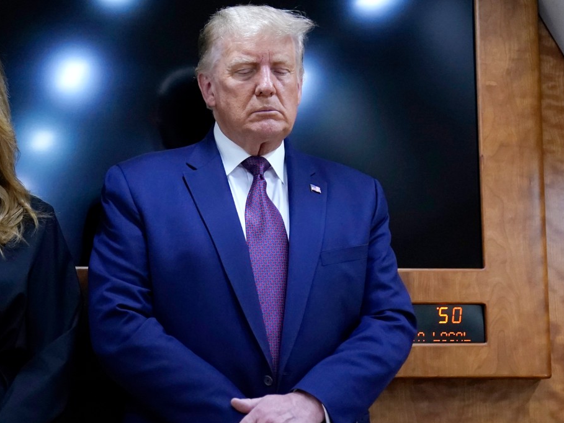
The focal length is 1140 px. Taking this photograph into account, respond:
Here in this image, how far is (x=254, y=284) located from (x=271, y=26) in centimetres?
76

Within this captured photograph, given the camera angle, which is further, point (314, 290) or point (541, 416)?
point (541, 416)

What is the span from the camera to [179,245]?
9.87ft

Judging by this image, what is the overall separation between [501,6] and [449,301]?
1.02 metres

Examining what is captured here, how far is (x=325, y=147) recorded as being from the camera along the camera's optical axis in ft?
12.0

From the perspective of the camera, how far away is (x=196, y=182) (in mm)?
3122

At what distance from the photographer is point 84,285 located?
3.39 m

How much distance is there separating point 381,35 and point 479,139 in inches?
18.4

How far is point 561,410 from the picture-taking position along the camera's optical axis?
12.2 ft

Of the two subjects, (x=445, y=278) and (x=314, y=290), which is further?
(x=445, y=278)

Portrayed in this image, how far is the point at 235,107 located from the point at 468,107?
0.95 meters

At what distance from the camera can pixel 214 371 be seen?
2.80 meters

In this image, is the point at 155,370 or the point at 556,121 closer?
the point at 155,370

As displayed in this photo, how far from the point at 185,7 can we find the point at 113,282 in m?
1.10

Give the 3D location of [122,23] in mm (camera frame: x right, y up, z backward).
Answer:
(-501, 590, -3573)

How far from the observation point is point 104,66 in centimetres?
354

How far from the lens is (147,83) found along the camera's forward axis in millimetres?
3562

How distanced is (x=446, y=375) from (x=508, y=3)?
1264 mm

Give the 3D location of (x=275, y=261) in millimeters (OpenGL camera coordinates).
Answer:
(-17, -135, -3074)

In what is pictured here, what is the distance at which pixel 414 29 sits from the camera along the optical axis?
378cm

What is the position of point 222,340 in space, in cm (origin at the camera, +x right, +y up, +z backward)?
(-15, -33, -293)
